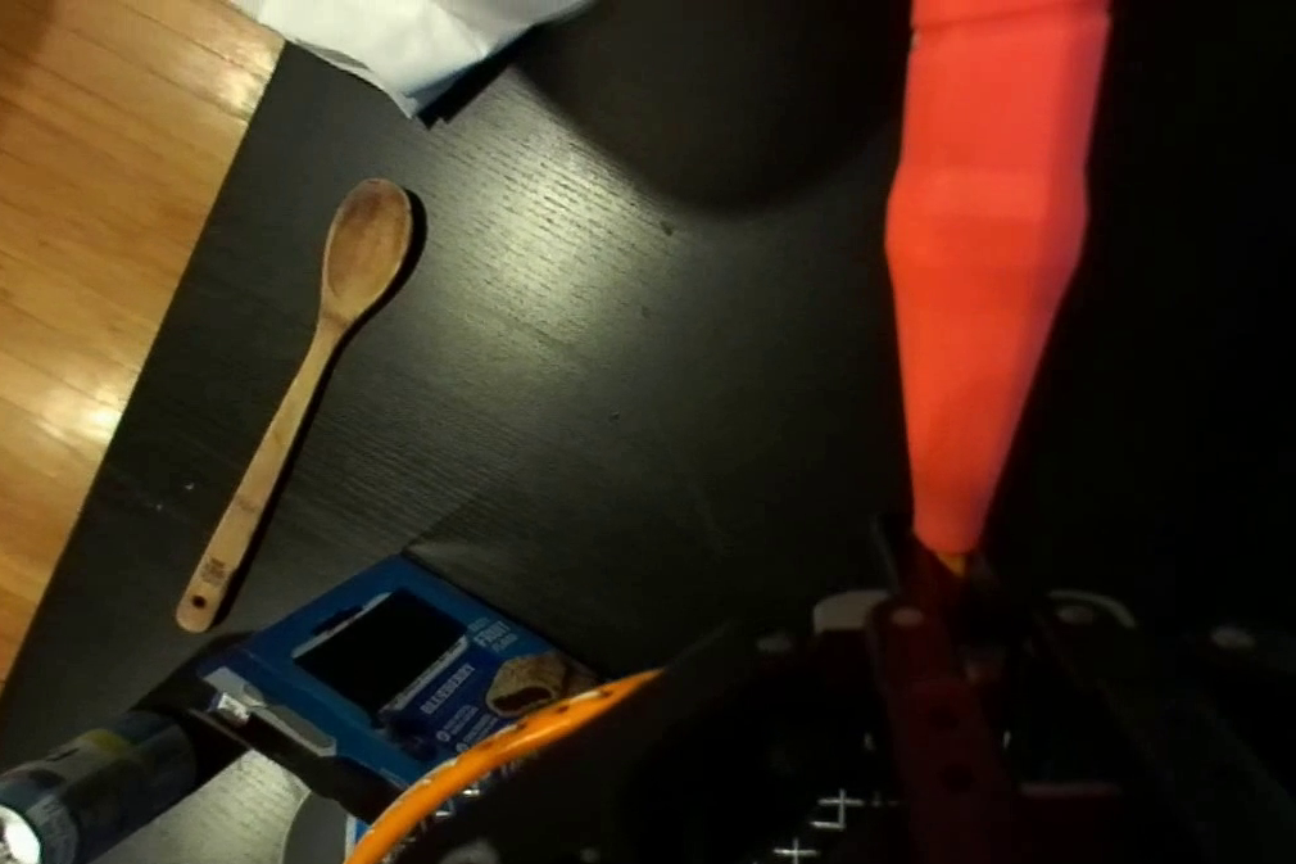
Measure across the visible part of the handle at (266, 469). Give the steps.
Actual size ≈ 20.7 cm
Edges: (188, 629), (336, 327)
Size in pixels = sqrt((336 - 188)^2 + (629 - 327)^2) = 336 px
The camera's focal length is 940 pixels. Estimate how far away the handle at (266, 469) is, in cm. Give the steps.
Depth = focal length * actual size / size in pixels = 940 * 20.7 / 336 = 57.9 cm
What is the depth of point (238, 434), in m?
0.57
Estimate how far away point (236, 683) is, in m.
0.41
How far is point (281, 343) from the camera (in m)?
0.56
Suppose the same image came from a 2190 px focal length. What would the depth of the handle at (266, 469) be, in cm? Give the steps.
Depth = focal length * actual size / size in pixels = 2190 * 20.7 / 336 = 134.9 cm
